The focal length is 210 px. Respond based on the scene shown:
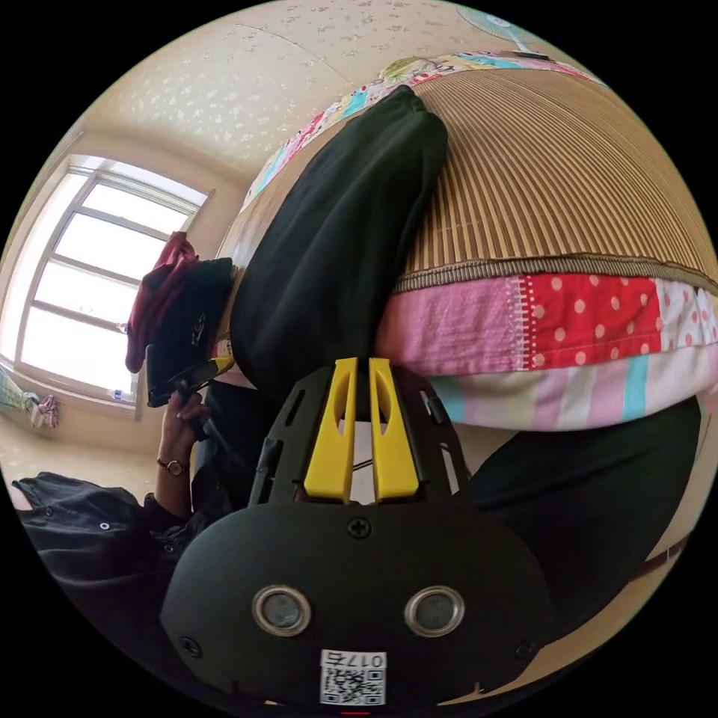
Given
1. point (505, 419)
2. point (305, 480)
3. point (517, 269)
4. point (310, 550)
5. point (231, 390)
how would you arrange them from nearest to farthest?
point (310, 550)
point (305, 480)
point (517, 269)
point (505, 419)
point (231, 390)

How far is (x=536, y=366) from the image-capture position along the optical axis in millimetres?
109

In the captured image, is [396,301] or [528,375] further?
[396,301]

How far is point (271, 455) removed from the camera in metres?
0.068

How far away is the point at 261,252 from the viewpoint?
339 millimetres

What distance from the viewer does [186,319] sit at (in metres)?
0.399

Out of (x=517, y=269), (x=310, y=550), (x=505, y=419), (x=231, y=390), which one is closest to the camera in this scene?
(x=310, y=550)

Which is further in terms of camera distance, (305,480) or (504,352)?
(504,352)

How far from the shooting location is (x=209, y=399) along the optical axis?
44.1 cm

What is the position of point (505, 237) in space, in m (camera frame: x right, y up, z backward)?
(0.100, 0.088, -0.107)

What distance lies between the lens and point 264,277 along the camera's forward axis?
0.294 meters

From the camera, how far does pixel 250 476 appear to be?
31.3 centimetres

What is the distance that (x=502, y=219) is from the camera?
0.357 ft

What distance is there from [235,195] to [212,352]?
65.11 inches

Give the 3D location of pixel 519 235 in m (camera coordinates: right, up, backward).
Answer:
(0.108, 0.089, -0.101)

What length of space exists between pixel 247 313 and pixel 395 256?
0.861ft

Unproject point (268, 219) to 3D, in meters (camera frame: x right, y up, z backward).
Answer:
(-0.241, 0.386, -0.443)

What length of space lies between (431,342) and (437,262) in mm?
60

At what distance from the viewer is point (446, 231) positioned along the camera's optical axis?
137 mm

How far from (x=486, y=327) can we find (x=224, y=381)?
0.512 m

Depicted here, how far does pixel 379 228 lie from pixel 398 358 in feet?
0.367
